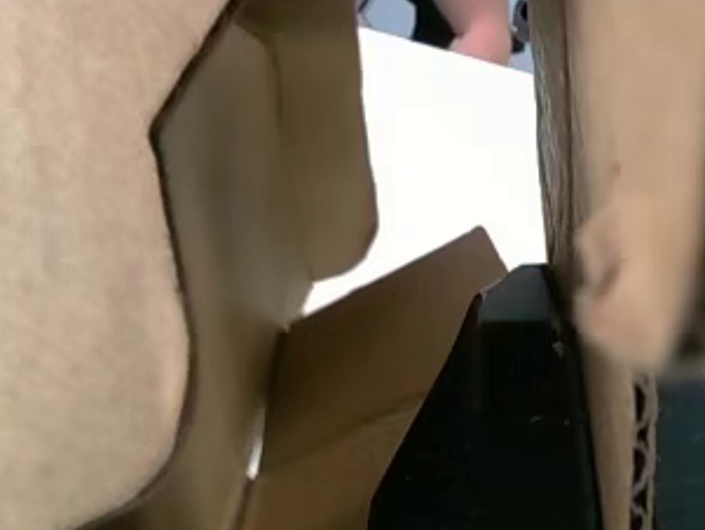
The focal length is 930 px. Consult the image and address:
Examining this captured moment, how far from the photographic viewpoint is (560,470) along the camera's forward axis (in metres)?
0.064

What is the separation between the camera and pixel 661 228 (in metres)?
0.053

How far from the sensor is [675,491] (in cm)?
6.2

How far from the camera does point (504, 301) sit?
0.264ft

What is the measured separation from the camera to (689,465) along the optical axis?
6.3 cm

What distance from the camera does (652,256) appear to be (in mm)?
54
